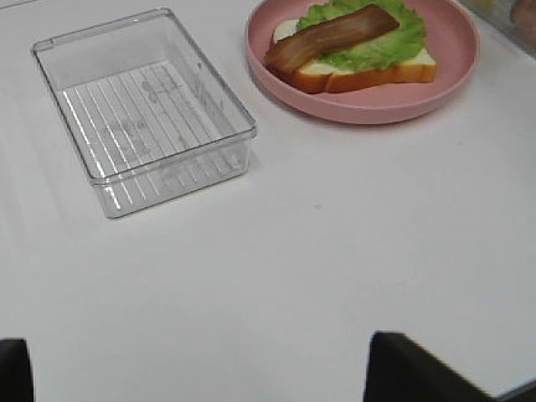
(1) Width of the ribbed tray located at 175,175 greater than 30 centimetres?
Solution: No
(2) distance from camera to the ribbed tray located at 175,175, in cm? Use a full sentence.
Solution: In camera coordinates, the ribbed tray located at 175,175 has a depth of 46.5 centimetres.
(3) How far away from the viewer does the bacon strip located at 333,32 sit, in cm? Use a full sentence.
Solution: Along the camera's viewing axis, the bacon strip located at 333,32 is 55.8 centimetres out.
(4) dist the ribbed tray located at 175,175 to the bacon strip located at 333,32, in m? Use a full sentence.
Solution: The vector from the ribbed tray located at 175,175 to the bacon strip located at 333,32 has a length of 0.216 metres.
